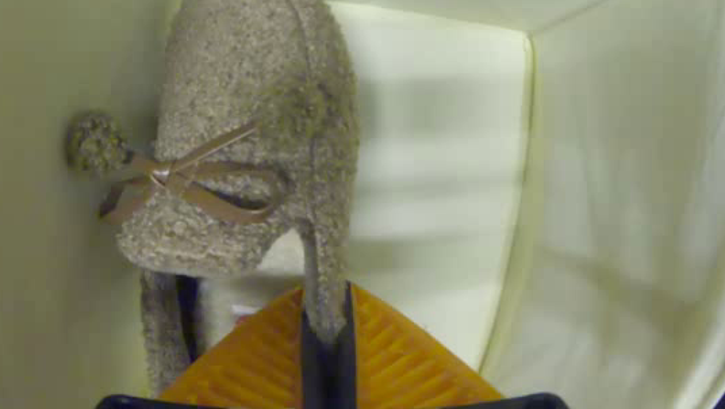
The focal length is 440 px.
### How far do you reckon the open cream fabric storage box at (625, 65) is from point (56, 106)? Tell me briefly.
The distance is about 20.9 centimetres.

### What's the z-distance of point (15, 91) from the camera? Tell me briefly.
8.3 centimetres, roughly.

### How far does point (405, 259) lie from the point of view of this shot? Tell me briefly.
Roughly 22.7 centimetres from the viewpoint.

